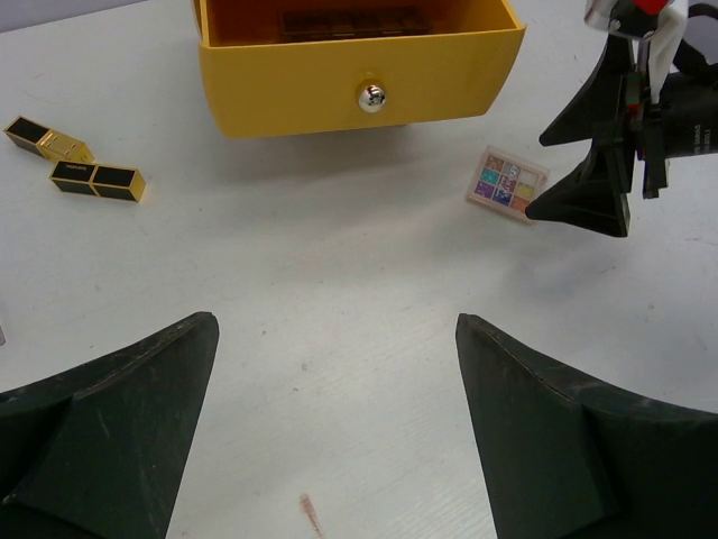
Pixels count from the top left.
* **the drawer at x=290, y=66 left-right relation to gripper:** left
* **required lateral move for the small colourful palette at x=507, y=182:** right
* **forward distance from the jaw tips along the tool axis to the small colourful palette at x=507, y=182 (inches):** 11.2
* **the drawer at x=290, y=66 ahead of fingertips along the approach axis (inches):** 7.8
